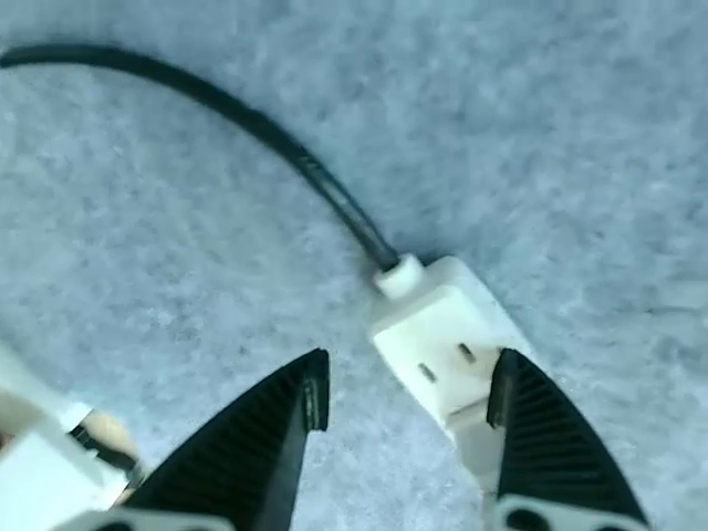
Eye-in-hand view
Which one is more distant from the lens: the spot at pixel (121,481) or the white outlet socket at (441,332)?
The spot at pixel (121,481) is further.
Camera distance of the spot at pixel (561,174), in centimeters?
About 10.9 centimeters.
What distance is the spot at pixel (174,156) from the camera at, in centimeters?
About 12.7 centimeters.
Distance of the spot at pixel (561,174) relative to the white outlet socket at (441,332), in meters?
About 0.044 meters, straight-line.
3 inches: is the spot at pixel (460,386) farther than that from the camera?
Yep
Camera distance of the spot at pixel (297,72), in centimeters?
Roughly 10.8 centimeters from the viewpoint.
